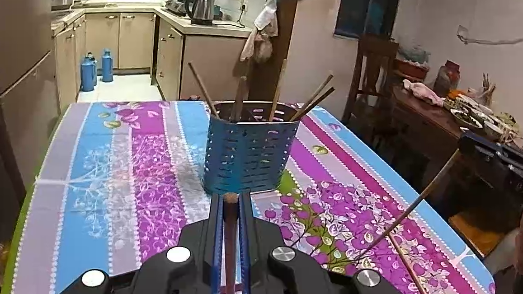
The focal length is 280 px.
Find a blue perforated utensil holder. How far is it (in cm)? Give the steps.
Pixel: (246, 156)
Endpoints: (207, 144), (289, 152)
Apparent span = √((289 − 207)² + (152 − 144)²) = 82 px
Actual span ≈ 13.9 cm
Depth = focal length × actual span / apparent span = 280 × 13.9 / 82 = 47.5 cm
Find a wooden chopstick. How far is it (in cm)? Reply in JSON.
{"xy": [273, 107], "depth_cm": 47.2}
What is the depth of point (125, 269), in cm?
30.8
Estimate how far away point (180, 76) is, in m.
1.833
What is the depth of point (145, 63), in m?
3.102
